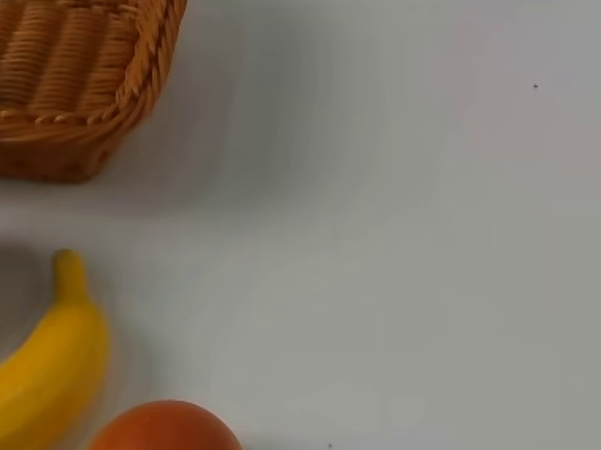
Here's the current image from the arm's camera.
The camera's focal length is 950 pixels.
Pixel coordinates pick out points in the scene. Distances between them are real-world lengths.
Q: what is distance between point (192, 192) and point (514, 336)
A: roughly 17.4 cm
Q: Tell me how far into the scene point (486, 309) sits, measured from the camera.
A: It's 45.7 cm away.
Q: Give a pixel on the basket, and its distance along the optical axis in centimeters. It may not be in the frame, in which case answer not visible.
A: (62, 57), 53.3 cm
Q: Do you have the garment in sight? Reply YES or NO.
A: NO
